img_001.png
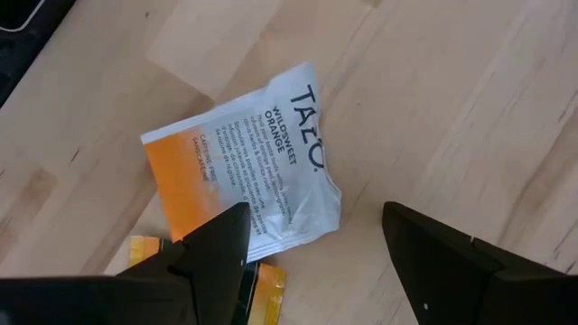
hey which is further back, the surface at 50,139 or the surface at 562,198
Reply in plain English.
I'd go with the surface at 50,139.

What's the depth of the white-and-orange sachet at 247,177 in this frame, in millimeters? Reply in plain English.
I'd say 121 millimeters.

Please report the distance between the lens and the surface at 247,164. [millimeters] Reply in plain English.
122 millimeters.

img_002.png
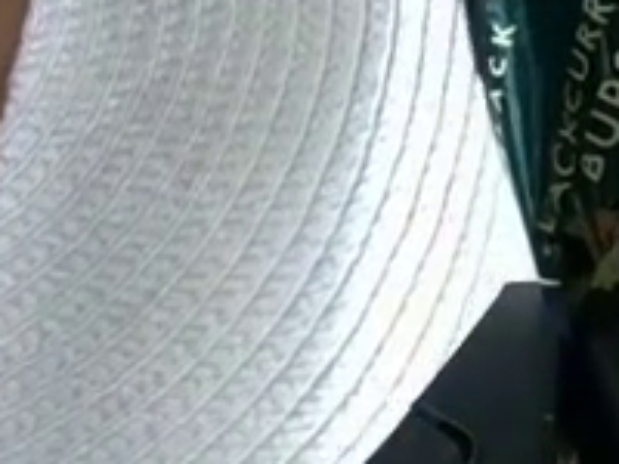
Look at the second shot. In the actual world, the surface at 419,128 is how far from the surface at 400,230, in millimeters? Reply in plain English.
About 17 millimeters.

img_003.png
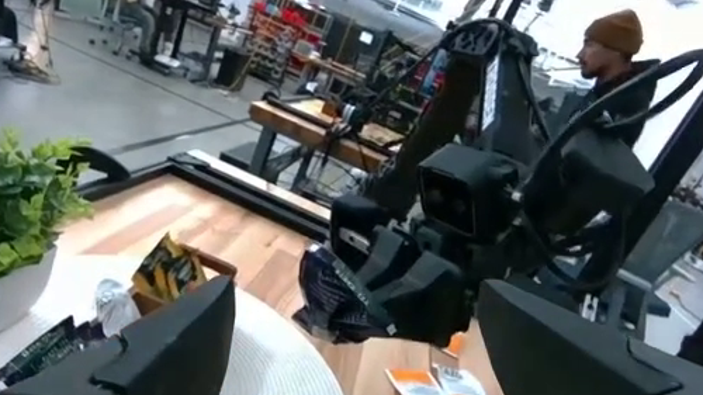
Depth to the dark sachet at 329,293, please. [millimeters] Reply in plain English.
237 millimeters, roughly.

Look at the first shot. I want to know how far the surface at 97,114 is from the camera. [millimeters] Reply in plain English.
It's about 143 millimeters away.

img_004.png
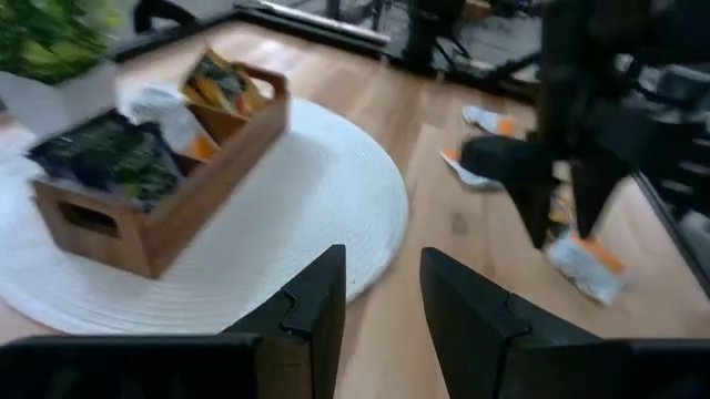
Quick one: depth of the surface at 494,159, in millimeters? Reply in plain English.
281 millimeters from the camera.

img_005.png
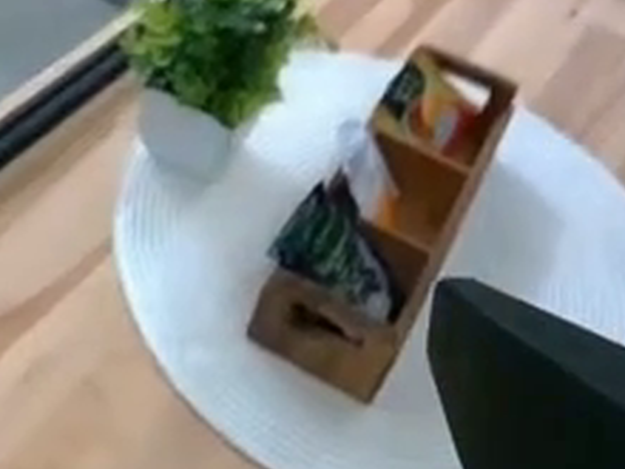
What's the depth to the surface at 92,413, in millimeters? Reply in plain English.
493 millimeters, roughly.

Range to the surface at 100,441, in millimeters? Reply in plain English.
Roughly 486 millimeters.

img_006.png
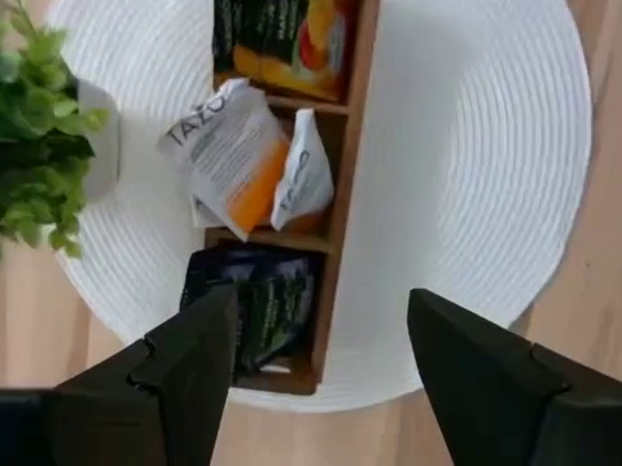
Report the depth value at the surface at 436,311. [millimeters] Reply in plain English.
About 92 millimeters from the camera.

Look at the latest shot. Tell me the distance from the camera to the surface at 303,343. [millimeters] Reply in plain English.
Roughly 258 millimeters from the viewpoint.

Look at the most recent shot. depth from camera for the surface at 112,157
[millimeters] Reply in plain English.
256 millimeters, roughly.

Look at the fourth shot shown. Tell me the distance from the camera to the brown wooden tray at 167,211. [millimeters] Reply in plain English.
244 millimeters or so.

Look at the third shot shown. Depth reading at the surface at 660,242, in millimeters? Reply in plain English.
Looks like 2237 millimeters.

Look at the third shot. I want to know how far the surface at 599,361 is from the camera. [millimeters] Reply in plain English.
About 69 millimeters.

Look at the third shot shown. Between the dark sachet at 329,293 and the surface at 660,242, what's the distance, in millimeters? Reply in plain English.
I get 2496 millimeters.

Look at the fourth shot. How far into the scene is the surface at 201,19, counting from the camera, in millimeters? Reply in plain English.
627 millimeters or so.

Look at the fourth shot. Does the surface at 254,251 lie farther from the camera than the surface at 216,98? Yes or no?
no

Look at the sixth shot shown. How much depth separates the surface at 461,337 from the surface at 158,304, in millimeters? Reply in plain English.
Just about 209 millimeters.

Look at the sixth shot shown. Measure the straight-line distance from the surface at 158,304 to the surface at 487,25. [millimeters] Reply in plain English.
I'd say 292 millimeters.

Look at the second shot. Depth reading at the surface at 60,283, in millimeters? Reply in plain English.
About 177 millimeters.

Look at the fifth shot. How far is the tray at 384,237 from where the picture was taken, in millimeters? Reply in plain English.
About 562 millimeters from the camera.

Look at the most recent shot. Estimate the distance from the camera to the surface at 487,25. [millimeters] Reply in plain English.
Looks like 281 millimeters.

